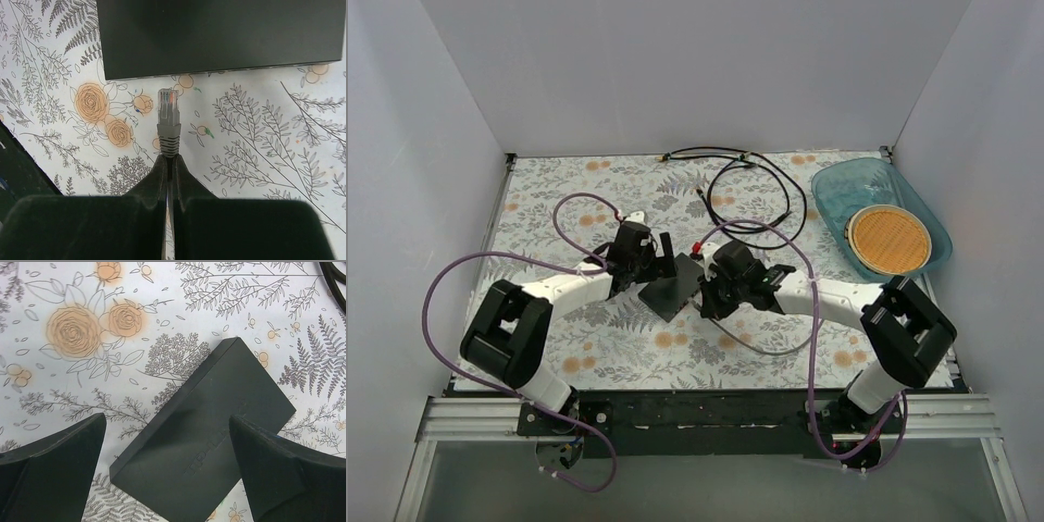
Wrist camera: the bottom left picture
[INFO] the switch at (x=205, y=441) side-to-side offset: 3.3 centimeters to the right
